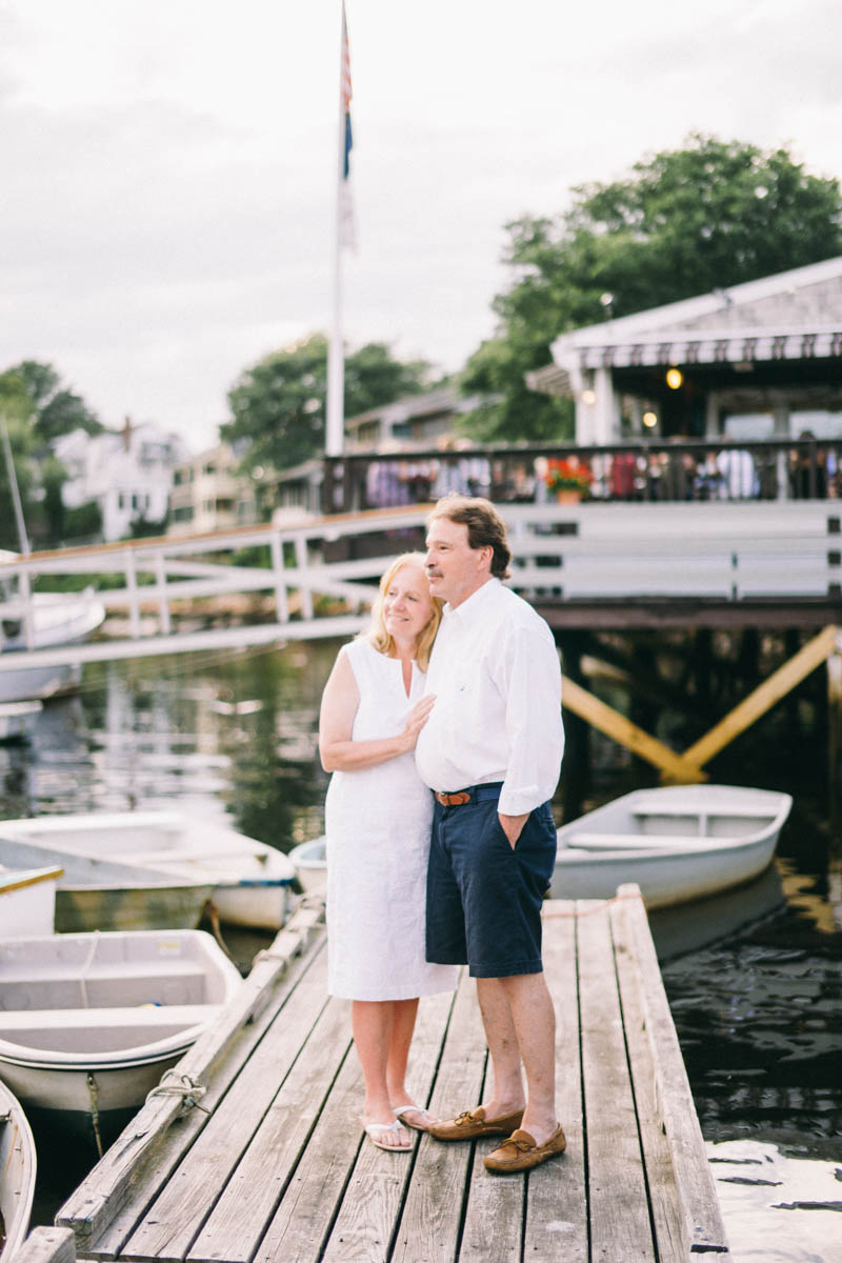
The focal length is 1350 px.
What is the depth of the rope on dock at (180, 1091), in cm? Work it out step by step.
Endpoints: (149, 1093), (206, 1093)
Actual size ≈ 19.4 cm
Size in pixels = 206 − 149 = 57 px
Depth = focal length × actual size ÷ size in pixels = 1350 × 19.4 ÷ 57 = 459.5 cm
